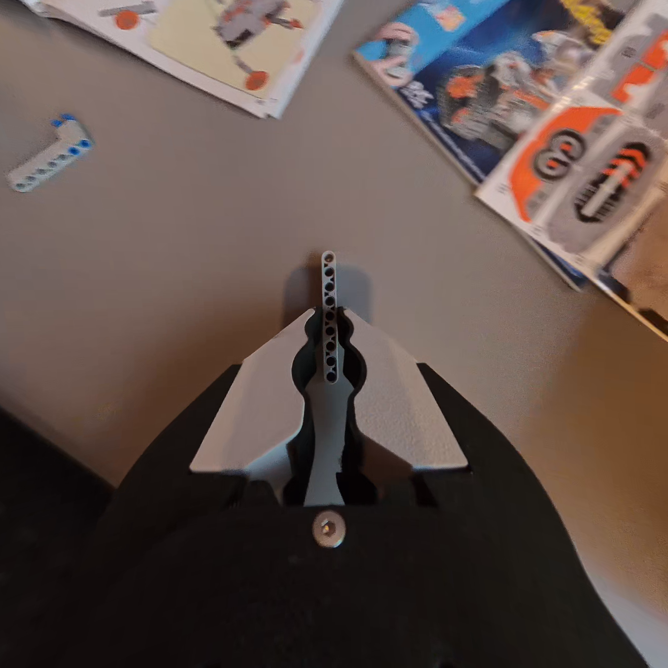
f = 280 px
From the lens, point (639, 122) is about 0.151 m away.
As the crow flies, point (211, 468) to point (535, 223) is 0.185 m.
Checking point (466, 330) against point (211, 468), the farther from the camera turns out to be point (466, 330).
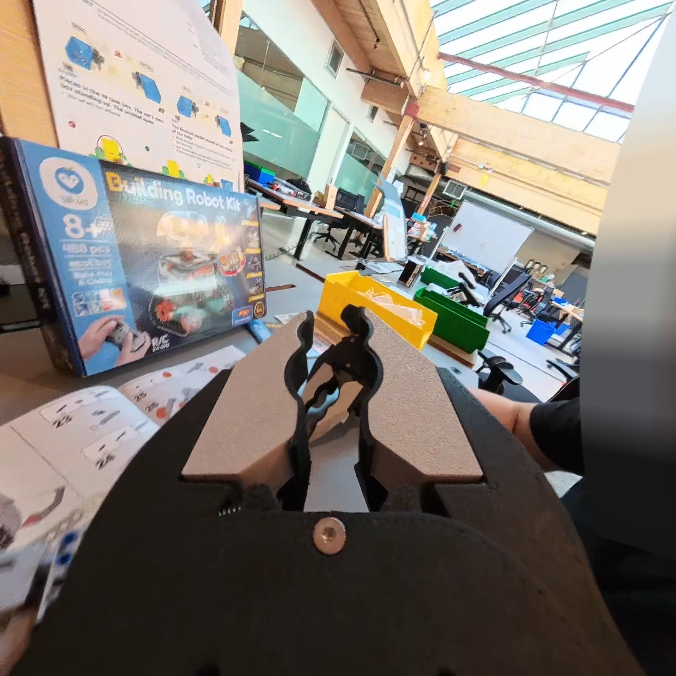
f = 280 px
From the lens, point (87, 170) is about 0.284 m away.
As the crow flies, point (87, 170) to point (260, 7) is 5.435 m.
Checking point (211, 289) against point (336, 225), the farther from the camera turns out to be point (336, 225).
